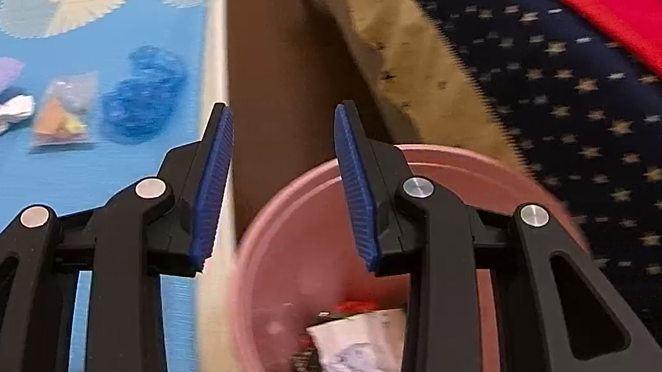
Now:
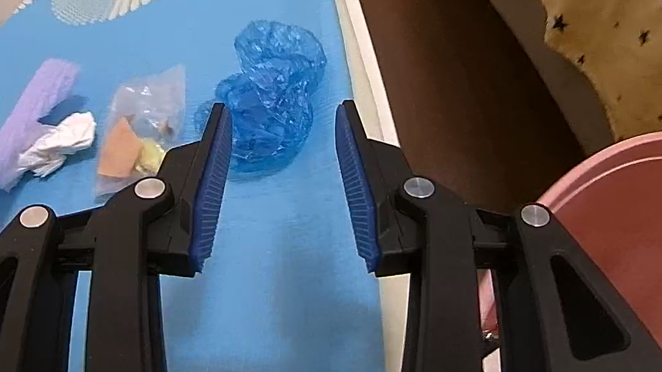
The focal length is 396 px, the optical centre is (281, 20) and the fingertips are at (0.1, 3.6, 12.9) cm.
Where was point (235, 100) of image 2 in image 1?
[128, 93]
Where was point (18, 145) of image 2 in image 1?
out of view
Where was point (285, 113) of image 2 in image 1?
[155, 100]
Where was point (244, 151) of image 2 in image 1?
[129, 123]
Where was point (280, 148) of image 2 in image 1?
[150, 122]
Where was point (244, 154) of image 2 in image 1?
[129, 125]
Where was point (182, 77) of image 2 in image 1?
[96, 78]
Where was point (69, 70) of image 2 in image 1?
[17, 65]
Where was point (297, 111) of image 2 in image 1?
[163, 101]
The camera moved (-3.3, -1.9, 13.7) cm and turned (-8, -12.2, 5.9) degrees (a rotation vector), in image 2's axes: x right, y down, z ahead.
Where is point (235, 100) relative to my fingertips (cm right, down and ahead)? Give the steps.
Match in image 1: (128, 93)
Lens distortion: too large to triangulate
Estimated depth ≈ 20.6 cm
Right of the camera = (x − centre x) × depth / focal length = (235 − 281) × 20.6 / 396 = -2.4 cm
Down from the camera = (y − centre y) × depth / focal length = (100 − 20) × 20.6 / 396 = 4.2 cm
Offset = (right, down, depth) − fingertips = (-2.4, 4.2, 20.6) − (0.1, 3.6, 12.9) = (-2.5, 0.6, 7.7) cm
Between the fingers? no
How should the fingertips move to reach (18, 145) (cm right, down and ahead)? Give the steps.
Match in image 1: out of view, so can't triangulate
Estimated depth ≈ 22.2 cm
Right of the camera ≈ -18.5 cm
Down from the camera ≈ 8.8 cm
Offset = (right, down, depth) − fingertips = (-18.5, 8.8, 22.2) − (0.1, 3.6, 12.9) = (-18.6, 5.2, 9.3) cm
Between the fingers? no
